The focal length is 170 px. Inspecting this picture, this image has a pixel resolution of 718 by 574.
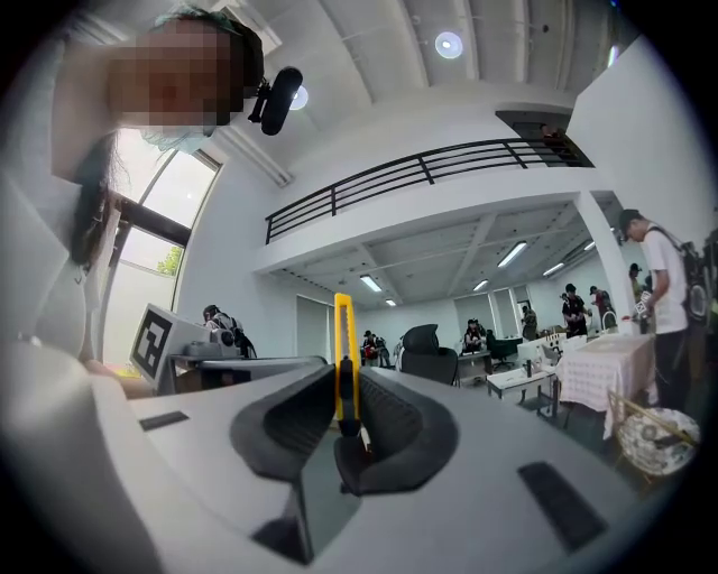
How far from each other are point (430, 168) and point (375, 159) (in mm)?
991

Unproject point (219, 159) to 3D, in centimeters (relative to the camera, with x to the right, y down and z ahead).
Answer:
(-260.2, -241.9, 225.2)

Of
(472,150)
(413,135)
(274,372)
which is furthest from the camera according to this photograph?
(413,135)

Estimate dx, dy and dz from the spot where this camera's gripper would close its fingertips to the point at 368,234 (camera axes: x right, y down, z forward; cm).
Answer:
(17.5, -69.6, 197.3)

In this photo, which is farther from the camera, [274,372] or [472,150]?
[472,150]

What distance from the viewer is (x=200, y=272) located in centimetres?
187.8

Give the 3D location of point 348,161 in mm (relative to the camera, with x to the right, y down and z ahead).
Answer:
(-128, -2329, 2764)

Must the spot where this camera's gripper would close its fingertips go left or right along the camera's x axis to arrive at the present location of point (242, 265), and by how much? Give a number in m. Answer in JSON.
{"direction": "left", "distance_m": 1.890}

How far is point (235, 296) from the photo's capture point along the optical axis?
2.339 metres

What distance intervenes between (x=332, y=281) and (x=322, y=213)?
74.58 inches

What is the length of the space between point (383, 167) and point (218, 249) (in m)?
2.915

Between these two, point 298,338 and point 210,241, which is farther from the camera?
point 298,338

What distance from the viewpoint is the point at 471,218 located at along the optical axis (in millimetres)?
2126

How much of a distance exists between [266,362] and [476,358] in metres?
4.188

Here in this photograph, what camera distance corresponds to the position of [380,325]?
16.213 ft

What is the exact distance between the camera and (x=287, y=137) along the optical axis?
9.623 ft

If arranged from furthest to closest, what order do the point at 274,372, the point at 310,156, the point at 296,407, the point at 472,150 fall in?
the point at 310,156 → the point at 472,150 → the point at 274,372 → the point at 296,407

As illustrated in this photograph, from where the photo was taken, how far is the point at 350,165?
2.727 meters

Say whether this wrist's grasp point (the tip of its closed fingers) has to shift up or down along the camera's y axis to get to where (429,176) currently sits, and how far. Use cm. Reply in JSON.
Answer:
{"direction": "up", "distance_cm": 162.6}

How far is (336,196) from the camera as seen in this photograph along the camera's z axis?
8.690 ft

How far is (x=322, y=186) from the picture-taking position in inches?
112.26

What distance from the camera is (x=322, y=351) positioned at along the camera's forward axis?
4.365 meters

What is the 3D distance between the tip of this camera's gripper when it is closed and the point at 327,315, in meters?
4.906

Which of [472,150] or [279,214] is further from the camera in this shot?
[279,214]

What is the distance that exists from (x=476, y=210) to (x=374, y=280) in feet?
7.666

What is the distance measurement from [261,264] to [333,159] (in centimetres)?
246.8

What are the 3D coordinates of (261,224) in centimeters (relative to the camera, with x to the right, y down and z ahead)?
(-185.5, -121.5, 301.6)
